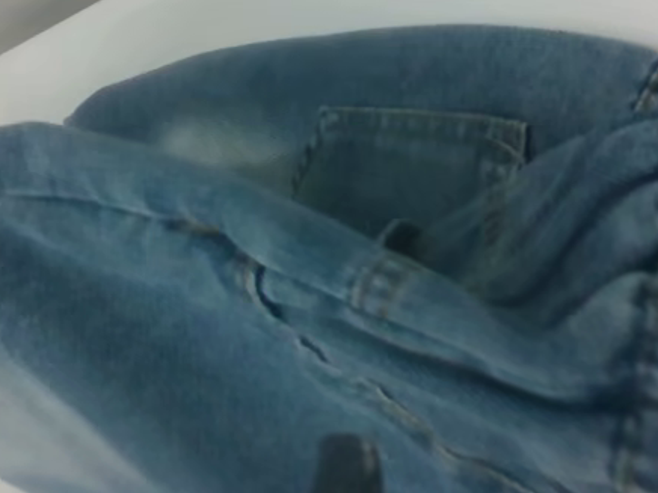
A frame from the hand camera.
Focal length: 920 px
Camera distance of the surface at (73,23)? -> 62.9cm
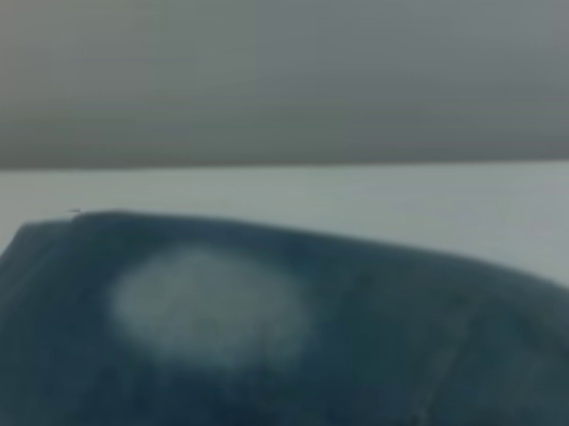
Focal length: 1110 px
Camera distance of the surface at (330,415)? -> 62.3cm
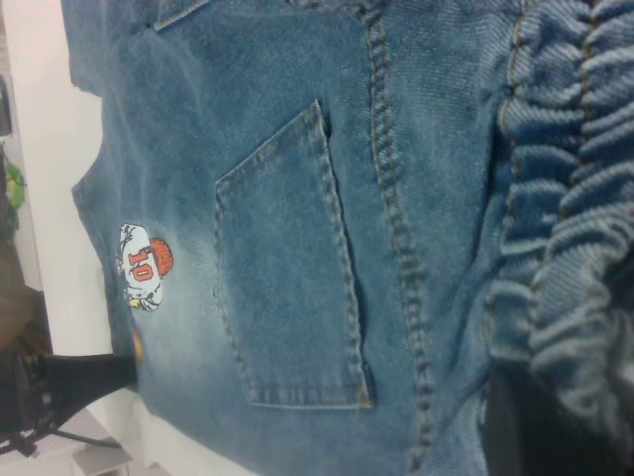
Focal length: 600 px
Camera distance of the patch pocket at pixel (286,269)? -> 26.8cm
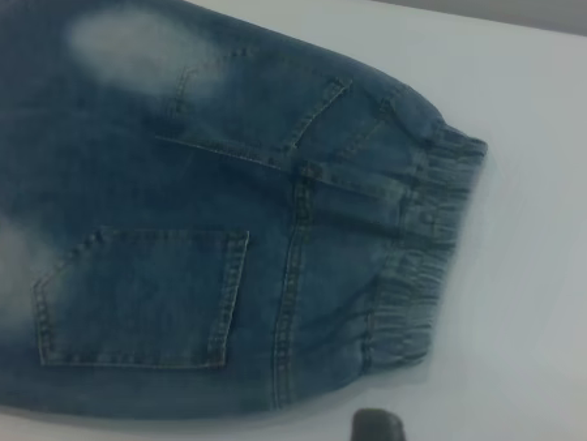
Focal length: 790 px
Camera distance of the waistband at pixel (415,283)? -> 52.6cm
